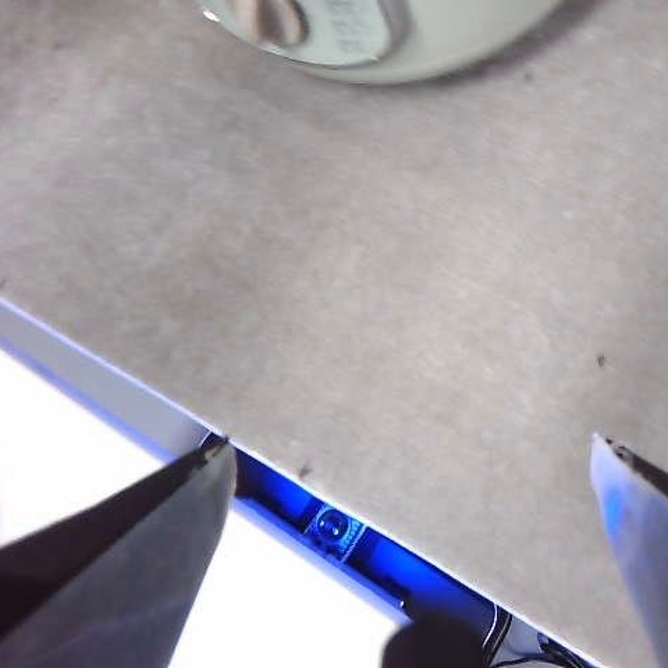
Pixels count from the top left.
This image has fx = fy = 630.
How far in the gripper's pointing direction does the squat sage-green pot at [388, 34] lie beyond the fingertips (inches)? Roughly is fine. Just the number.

8

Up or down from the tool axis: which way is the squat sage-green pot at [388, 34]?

up

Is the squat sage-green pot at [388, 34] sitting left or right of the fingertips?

left

